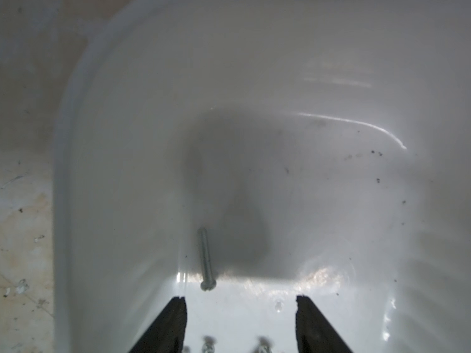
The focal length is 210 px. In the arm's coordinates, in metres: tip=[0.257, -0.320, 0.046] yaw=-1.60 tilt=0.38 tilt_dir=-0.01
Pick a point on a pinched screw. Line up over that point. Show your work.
Pinched screw: at (208, 283)
Going straight down, the gripper lands at: (245, 271)
Error right in the picture ≈ -0.023 m
Error up in the picture ≈ -0.008 m
Picture right, in the arm's axes = (cos(yaw), sin(yaw)) = (cos(-1.60), sin(-1.60)) = (-0.029, -1.000)
Picture up, in the arm's axes = (-sin(yaw), cos(yaw)) = (1.000, -0.029)
Move = error right × picture right + error up × picture up = -0.023 × (-0.029, -1.000) + (-0.008) × (1.000, -0.029) = (-0.007, 0.023) m
Target = tip + move = (0.257, -0.320) + (-0.007, 0.023) = (0.250, -0.297) m
Length of the move = √((-0.007)² + 0.023²) = 0.024 m
Lined up before moving (within 0.02 m)? 0.024 ≥ 0.02, so no
